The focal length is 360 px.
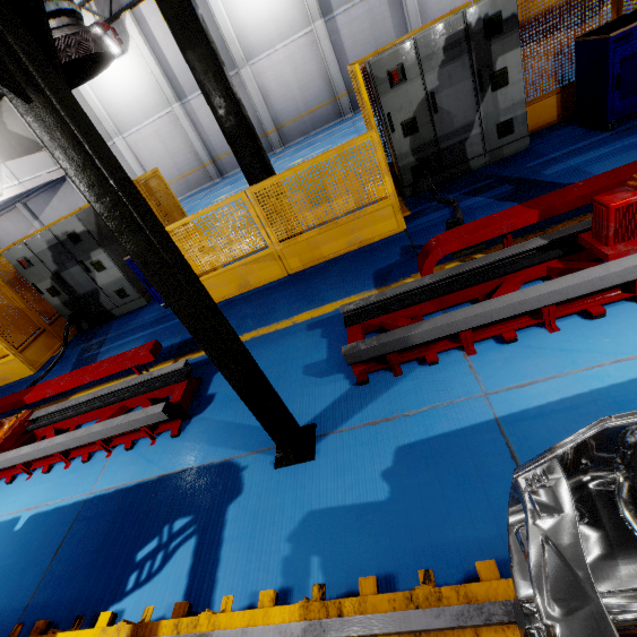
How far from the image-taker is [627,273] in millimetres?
2732

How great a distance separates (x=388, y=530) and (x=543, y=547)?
1332 millimetres

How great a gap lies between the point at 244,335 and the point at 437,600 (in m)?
3.89

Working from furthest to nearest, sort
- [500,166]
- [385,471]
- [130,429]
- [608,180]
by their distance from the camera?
1. [500,166]
2. [130,429]
3. [608,180]
4. [385,471]

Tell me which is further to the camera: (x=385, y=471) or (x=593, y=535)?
(x=385, y=471)

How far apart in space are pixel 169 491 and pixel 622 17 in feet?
27.2

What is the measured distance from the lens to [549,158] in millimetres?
5570

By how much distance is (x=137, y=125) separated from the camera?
19.6 m

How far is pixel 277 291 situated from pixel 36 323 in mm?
6050

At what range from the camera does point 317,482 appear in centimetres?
274

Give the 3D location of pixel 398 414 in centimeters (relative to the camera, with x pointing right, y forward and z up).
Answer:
(65, 295, -79)

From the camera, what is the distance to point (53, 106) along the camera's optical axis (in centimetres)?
163

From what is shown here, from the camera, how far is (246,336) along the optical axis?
503cm

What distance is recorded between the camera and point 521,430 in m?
2.45

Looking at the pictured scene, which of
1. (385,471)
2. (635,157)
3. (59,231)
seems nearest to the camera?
(385,471)

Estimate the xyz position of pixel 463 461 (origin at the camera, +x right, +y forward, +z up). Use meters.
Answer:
(0.97, 2.43, -0.97)

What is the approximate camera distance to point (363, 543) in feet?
7.41

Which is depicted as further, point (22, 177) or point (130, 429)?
point (22, 177)

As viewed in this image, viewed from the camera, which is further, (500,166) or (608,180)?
(500,166)

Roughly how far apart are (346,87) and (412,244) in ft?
55.6

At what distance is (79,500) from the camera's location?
3.68 meters

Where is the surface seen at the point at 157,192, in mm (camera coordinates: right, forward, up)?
(-3055, 6887, 2369)

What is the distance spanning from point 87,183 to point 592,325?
356cm
